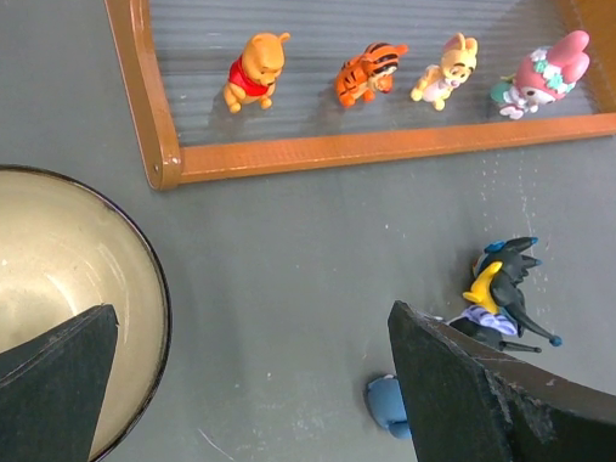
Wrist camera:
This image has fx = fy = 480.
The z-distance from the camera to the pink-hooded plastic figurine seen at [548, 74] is 0.35 m.
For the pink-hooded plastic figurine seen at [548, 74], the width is 0.04 m.
